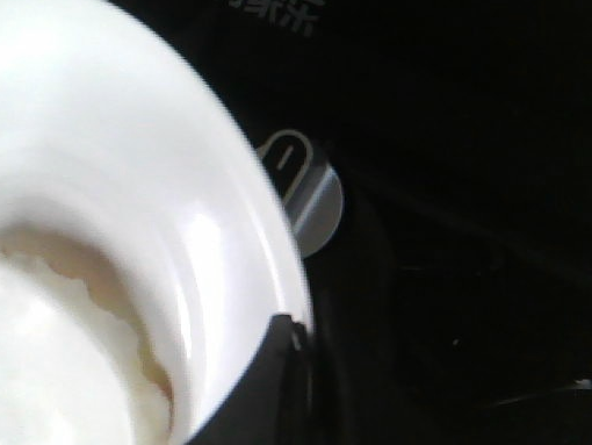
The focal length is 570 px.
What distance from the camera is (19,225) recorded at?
0.139 metres

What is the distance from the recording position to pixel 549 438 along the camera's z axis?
18.7 cm

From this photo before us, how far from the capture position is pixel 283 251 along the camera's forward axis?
0.109m

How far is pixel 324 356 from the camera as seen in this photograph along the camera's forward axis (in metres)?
0.080

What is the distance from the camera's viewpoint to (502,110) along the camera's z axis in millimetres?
197

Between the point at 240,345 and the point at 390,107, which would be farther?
the point at 390,107

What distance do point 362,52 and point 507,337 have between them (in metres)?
0.112

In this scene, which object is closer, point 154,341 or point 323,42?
point 154,341

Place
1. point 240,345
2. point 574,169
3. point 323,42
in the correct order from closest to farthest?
point 240,345 → point 574,169 → point 323,42

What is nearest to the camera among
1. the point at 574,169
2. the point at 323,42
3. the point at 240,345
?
the point at 240,345

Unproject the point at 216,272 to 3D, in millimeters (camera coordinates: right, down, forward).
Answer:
(-17, 11, 122)

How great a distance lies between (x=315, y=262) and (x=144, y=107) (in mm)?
102

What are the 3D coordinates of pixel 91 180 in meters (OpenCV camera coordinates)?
(-0.048, -0.010, 0.134)

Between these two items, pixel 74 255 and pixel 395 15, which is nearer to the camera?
pixel 74 255

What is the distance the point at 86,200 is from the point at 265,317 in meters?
0.054

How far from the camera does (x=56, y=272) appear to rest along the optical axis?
0.442 ft

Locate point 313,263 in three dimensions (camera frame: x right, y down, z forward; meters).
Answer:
(0.007, 0.015, 0.209)

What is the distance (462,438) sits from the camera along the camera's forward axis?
19.2 centimetres

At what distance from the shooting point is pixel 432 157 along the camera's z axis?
0.661 ft

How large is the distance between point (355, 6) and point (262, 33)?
3.7 centimetres

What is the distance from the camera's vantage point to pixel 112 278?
133mm

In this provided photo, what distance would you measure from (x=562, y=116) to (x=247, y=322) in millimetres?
137

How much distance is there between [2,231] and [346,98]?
0.405ft
